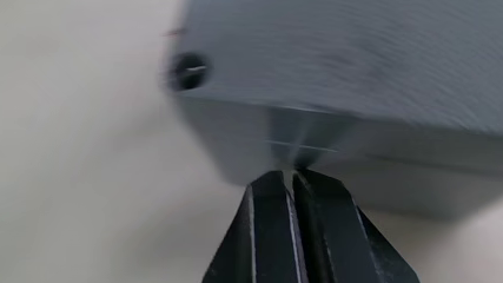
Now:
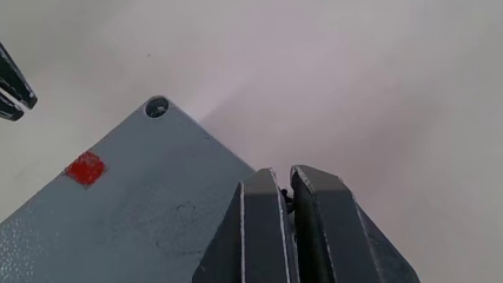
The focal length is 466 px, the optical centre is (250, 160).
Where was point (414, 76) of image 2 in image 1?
out of view
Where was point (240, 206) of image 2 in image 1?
on the gripper
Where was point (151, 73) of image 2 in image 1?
out of view
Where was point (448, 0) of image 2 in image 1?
out of view
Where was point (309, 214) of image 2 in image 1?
on the gripper
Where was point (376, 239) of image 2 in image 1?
on the gripper
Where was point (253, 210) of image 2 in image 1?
on the gripper
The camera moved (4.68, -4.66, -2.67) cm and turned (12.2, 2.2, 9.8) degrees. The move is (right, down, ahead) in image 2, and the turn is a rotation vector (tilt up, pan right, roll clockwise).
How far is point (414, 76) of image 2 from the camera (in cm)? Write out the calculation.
Same point in image 1: out of view, so can't triangulate
Depth by eye ≈ 19.3 cm
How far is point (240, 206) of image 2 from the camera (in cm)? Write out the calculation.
Same point in image 1: it moves with the camera, so can't triangulate
Depth by eye ≈ 8.0 cm
